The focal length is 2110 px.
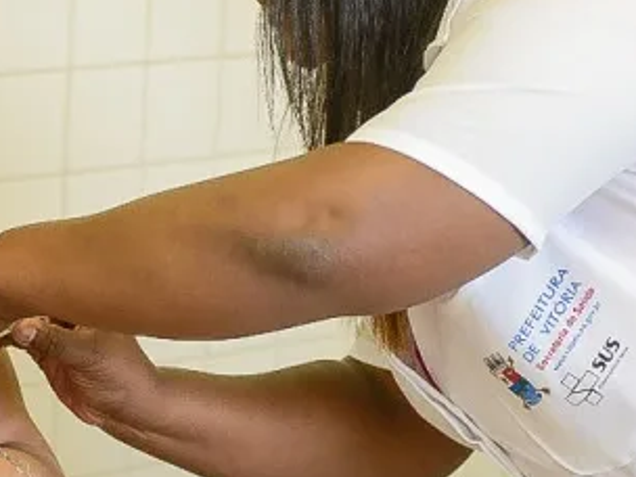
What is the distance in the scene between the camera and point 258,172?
149 centimetres

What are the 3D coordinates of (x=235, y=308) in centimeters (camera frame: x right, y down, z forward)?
(-6, 5, 149)

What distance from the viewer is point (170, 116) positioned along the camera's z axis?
116 inches

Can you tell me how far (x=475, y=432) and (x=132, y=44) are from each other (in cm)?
116

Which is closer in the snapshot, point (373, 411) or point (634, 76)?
point (634, 76)

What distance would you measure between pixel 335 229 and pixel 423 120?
0.32 feet

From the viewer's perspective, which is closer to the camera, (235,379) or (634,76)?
(634,76)

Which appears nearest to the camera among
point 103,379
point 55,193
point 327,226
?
point 327,226

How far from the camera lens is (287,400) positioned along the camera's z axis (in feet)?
6.92

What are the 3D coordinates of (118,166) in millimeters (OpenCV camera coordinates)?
(-274, -99, 2886)

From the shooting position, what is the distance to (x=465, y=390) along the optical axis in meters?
1.82

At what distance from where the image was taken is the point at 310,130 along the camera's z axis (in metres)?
1.83

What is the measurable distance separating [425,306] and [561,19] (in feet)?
1.24

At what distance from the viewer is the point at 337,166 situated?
145 centimetres

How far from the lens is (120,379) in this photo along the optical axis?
2.01m

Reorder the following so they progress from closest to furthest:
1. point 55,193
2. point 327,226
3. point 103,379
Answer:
1. point 327,226
2. point 103,379
3. point 55,193

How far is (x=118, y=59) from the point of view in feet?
9.37

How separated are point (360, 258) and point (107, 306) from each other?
0.69ft

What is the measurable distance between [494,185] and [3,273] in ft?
1.30

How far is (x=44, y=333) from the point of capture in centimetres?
192

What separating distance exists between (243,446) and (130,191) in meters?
0.91

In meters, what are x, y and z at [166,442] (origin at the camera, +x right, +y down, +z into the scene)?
(-0.15, 0.20, 2.06)

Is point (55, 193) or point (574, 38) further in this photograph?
point (55, 193)
